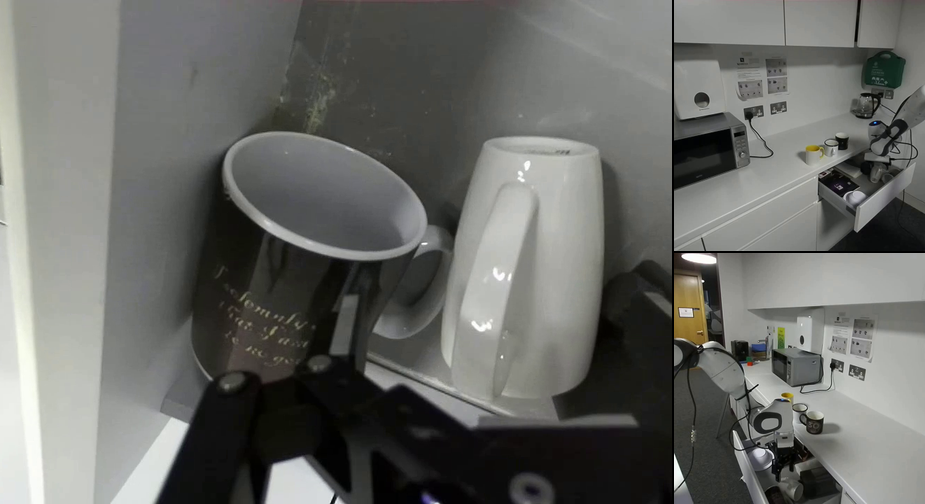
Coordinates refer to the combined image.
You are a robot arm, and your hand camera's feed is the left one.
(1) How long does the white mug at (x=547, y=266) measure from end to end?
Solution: Approximately 11 centimetres
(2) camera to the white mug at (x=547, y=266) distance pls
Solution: Approximately 19 centimetres
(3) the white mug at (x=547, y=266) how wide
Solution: Approximately 6 centimetres
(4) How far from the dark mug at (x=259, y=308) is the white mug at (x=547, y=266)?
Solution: Approximately 11 centimetres
